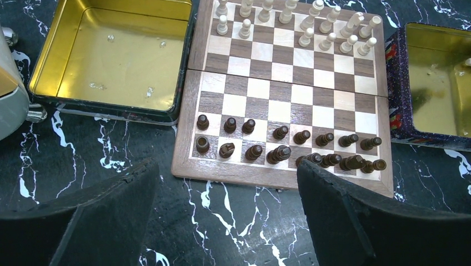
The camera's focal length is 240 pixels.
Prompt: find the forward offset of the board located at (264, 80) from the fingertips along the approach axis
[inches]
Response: 7.4

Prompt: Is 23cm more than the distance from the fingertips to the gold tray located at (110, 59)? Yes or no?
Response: no

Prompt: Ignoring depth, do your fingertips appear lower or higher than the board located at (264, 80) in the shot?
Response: lower

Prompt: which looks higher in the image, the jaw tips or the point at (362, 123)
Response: the point at (362, 123)

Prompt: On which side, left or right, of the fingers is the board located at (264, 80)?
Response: right

